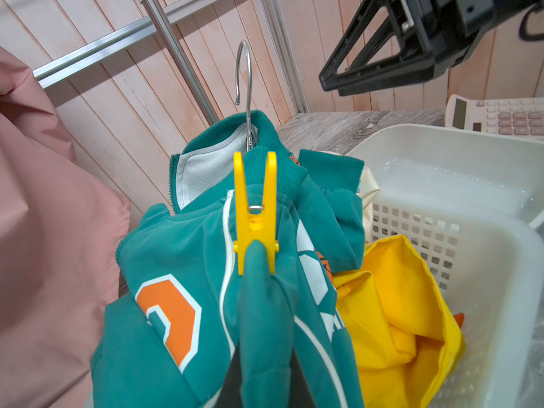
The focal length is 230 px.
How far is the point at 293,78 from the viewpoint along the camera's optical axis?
79.0cm

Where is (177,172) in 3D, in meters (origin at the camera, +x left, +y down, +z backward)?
(0.109, -0.033, -0.262)

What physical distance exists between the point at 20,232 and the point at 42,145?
0.590ft

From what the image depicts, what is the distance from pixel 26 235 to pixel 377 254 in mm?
385

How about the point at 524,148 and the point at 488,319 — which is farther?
the point at 524,148

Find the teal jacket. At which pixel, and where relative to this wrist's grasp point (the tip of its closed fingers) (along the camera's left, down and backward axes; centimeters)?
[173,254], offset (5.9, -2.3, -4.6)

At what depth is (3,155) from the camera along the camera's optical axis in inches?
11.15

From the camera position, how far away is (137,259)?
15.6cm

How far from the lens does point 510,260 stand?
0.553ft

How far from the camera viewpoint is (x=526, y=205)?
28.8 centimetres

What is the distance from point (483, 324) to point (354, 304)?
0.086 meters

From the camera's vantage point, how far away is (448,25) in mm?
143

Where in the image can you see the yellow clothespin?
(255,215)

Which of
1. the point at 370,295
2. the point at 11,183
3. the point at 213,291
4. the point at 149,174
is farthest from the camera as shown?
the point at 149,174

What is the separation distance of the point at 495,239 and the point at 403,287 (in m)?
0.078

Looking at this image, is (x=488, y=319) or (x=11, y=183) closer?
(x=488, y=319)

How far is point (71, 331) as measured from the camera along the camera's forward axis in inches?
9.48

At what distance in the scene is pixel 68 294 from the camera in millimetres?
274

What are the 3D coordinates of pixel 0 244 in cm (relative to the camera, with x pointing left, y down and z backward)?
(26.7, 3.7, -21.8)
